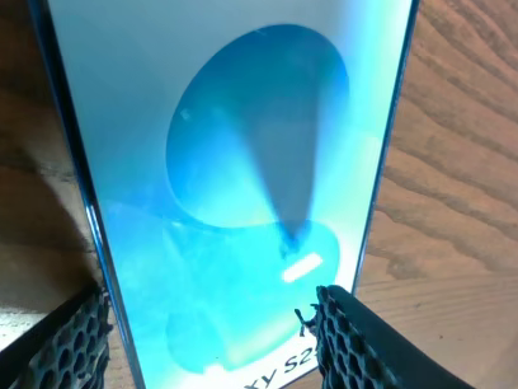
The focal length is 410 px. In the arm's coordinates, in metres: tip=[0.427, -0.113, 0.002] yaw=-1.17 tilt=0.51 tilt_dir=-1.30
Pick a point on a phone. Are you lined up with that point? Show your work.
Phone: pixel (224, 37)
Where the gripper would land: (191, 293)
Gap right in the image ≈ 0.005 m
Gap up in the image ≈ 0.061 m
Image right, in the arm's axes = (cos(yaw), sin(yaw)) = (cos(-1.17), sin(-1.17)) = (0.390, -0.921)
Image up, in the arm's axes = (-sin(yaw), cos(yaw)) = (0.921, 0.390)
Move = gap right * image right + gap up * image up = 0.005 * (0.390, -0.921) + 0.061 * (0.921, 0.390) = (0.058, 0.019) m
New position = tip + move = (0.427, -0.113) + (0.058, 0.019) = (0.485, -0.094) m
Distance to move = sqrt(0.058^2 + 0.019^2) = 0.061 m
Lined up (within 0.02 m)? 0.061 >= 0.02, so no
